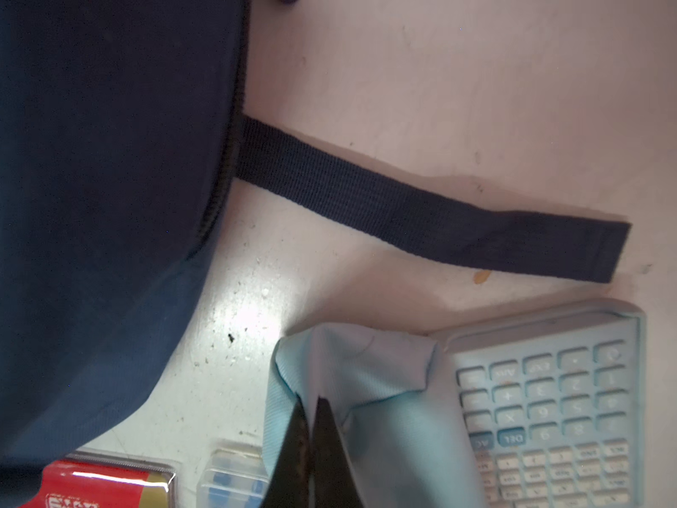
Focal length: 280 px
the red packet at (99, 483) vs the backpack strap at (428, 211) farther = red packet
lens-to-calculator at (551, 404) distance (cm) = 12.5
depth to the point at (624, 397) (cm) = 12.5
farther from lens, the point at (435, 68) or the point at (72, 478) = point at (72, 478)
